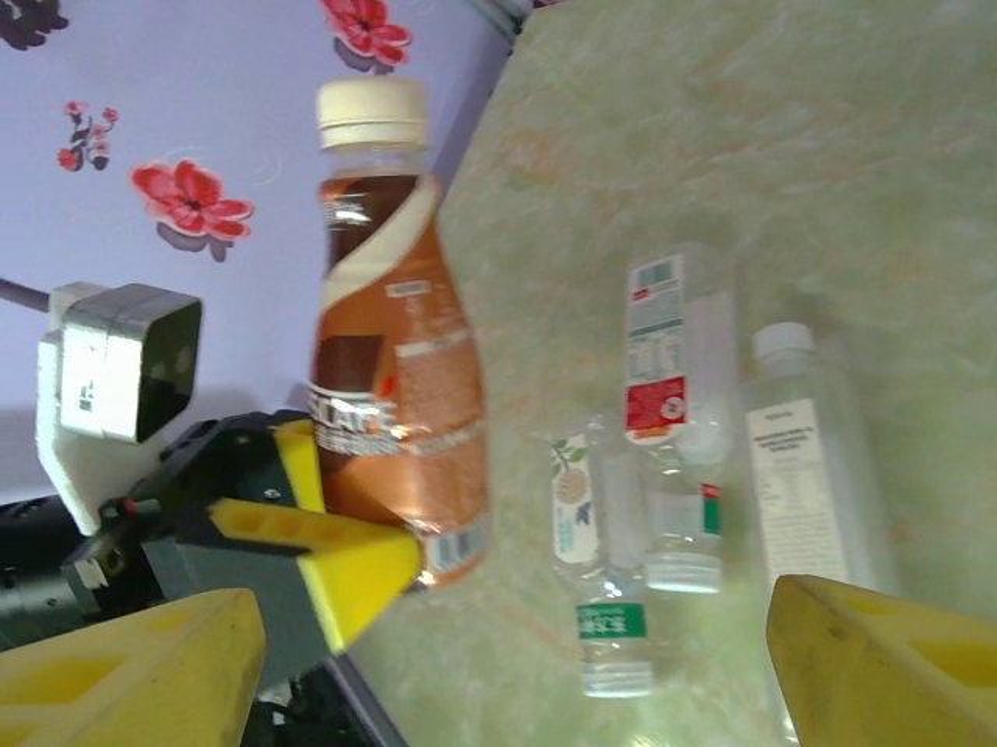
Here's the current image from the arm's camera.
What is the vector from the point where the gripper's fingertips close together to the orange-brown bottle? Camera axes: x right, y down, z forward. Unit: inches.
(-1.3, -1.5, 3.6)
